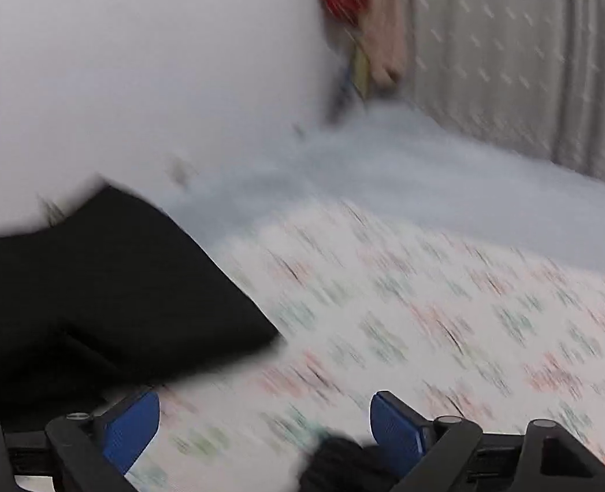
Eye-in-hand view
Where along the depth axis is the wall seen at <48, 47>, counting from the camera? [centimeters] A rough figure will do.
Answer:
around 84 centimeters
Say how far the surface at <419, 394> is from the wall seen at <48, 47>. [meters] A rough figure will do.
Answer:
around 1.06 meters
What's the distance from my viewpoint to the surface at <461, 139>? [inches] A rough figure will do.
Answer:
around 45 inches
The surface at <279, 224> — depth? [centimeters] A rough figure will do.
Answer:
around 50 centimeters
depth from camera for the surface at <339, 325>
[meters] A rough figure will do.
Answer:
around 0.34 meters
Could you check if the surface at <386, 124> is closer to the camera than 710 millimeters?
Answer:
no
